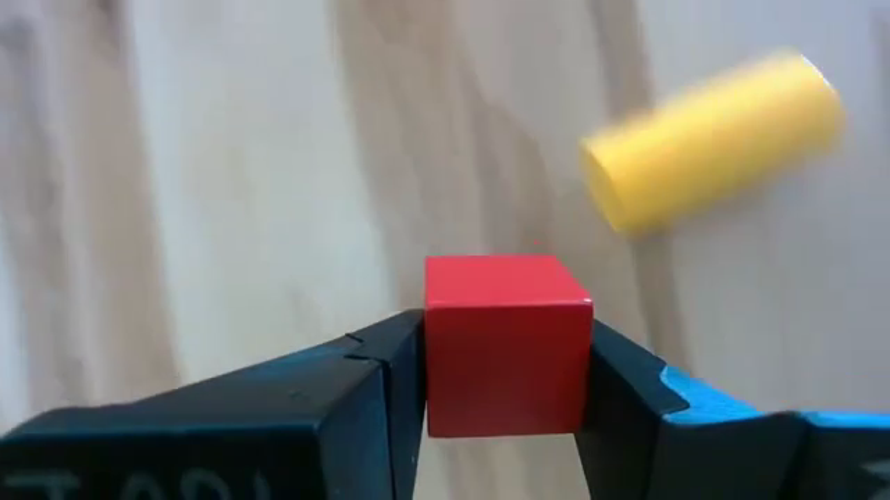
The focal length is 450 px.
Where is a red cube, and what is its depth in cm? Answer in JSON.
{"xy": [504, 340], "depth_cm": 8.2}
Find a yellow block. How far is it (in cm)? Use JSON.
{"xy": [712, 139], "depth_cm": 12.4}
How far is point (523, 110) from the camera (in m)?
0.16
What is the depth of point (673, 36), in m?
0.15
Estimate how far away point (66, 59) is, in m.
0.19
